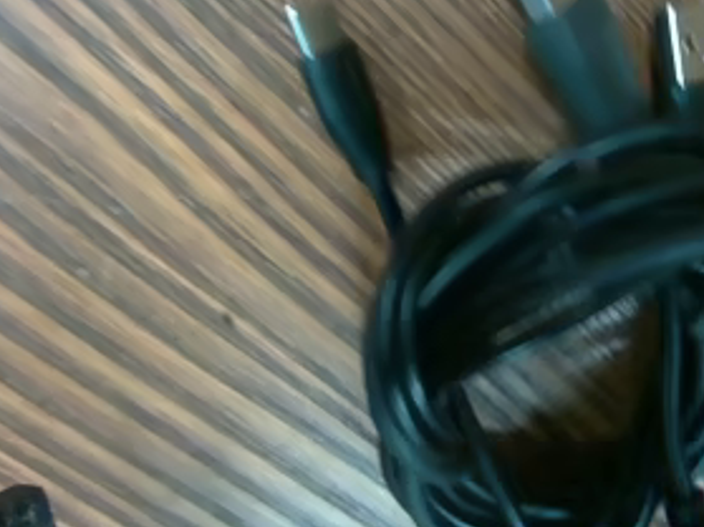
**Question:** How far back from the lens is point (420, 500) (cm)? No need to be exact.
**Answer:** 14 cm.

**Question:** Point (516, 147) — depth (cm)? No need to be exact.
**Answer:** 14 cm.

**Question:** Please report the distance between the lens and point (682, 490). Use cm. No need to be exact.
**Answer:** 14 cm.

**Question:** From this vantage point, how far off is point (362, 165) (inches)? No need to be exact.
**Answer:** 5 in.

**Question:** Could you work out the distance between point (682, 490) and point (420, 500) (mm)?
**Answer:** 46 mm.

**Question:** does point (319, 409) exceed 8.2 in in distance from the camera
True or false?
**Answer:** False.

